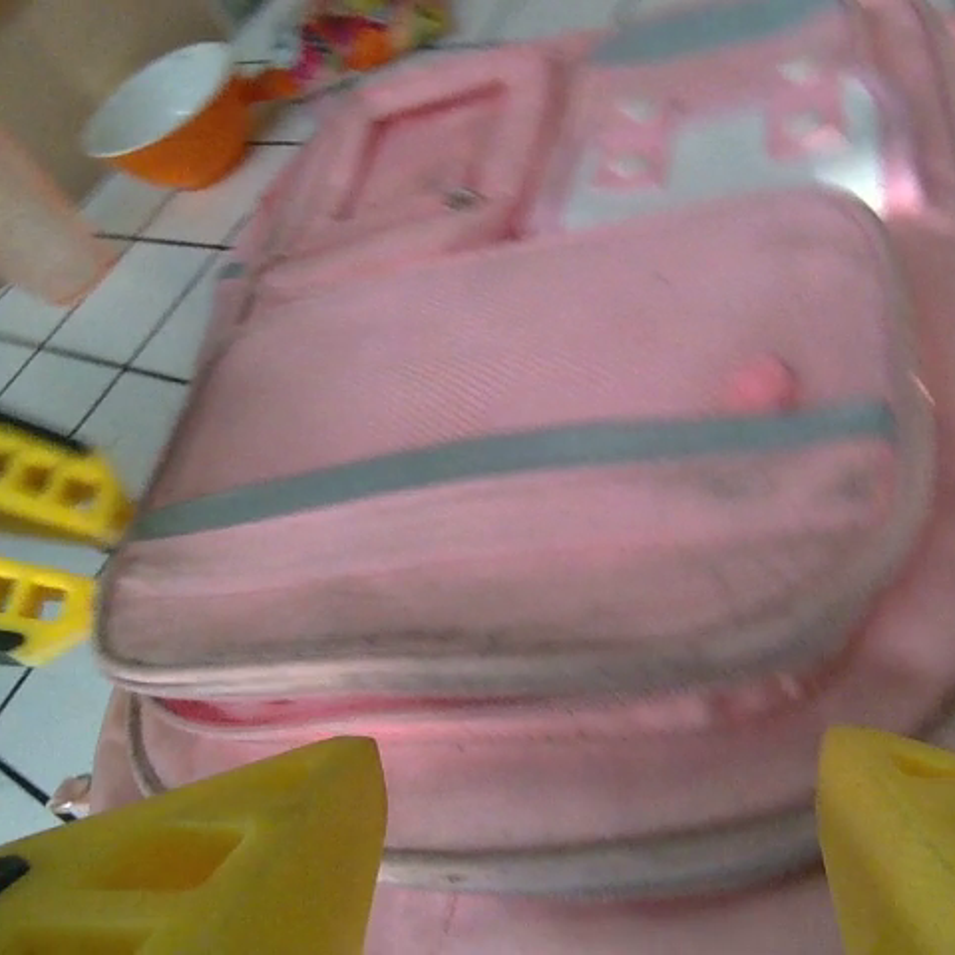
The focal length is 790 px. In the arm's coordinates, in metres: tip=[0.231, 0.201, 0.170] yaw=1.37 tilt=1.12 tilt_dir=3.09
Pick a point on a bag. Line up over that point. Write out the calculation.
Bag: at (705, 386)
Going straight down, the gripper lands at: (707, 875)
Error right in the picture ≈ 0.014 m
Error up in the picture ≈ 0.100 m
Picture right, in the arm's axes = (cos(yaw), sin(yaw)) = (cos(1.37), sin(1.37)) = (0.199, 0.980)
Picture up, in the arm's axes = (-sin(yaw), cos(yaw)) = (-0.980, 0.199)
Move = error right × picture right + error up × picture up = 0.014 × (0.199, 0.980) + 0.100 × (-0.980, 0.199) = (-0.095, 0.034) m
Target = tip + move = (0.231, 0.201) + (-0.095, 0.034) = (0.136, 0.235) m
Length of the move = √((-0.095)² + 0.034²) = 0.101 m
Lined up before the move (within 0.02 m)? 0.101 ≥ 0.02, so no
